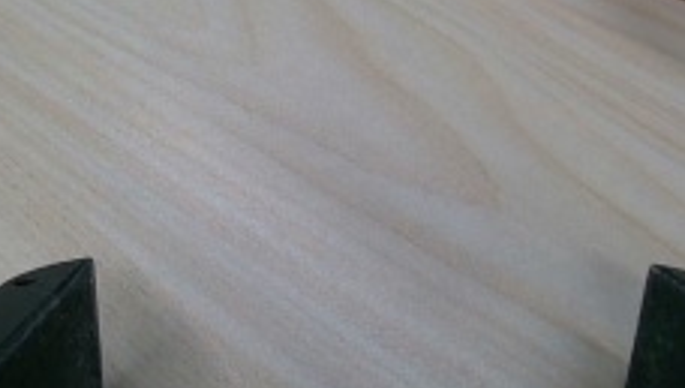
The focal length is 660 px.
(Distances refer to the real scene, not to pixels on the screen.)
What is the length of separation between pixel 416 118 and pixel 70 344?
0.262 ft

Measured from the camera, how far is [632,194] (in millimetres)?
124

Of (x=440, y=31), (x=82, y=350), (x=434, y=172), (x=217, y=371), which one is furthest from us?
(x=440, y=31)

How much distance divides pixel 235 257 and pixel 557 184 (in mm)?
61

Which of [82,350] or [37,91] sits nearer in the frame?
[82,350]

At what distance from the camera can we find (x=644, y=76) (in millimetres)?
141

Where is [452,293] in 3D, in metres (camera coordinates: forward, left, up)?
(0.110, -0.018, -0.017)

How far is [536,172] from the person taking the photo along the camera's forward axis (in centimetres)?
12.6

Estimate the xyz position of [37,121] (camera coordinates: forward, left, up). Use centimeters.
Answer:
(12.5, 6.0, 1.4)

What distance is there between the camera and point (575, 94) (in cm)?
13.7

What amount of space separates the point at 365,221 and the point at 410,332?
0.022 m

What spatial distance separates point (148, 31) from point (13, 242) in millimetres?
55

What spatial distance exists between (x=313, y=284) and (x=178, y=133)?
41 millimetres

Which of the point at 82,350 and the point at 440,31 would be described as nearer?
the point at 82,350

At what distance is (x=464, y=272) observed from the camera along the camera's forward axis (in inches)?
4.44

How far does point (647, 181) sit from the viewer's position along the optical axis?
126 mm

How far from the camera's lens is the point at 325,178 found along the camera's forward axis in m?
0.122

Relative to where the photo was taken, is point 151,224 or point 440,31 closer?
point 151,224

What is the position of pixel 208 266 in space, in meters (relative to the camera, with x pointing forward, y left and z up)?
(0.111, 0.023, -0.012)

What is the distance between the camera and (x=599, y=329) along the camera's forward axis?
10.8 cm

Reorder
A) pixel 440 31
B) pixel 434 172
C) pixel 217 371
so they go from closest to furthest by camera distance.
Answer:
pixel 217 371, pixel 434 172, pixel 440 31

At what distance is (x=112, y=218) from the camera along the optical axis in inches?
4.51

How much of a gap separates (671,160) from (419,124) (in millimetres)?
48
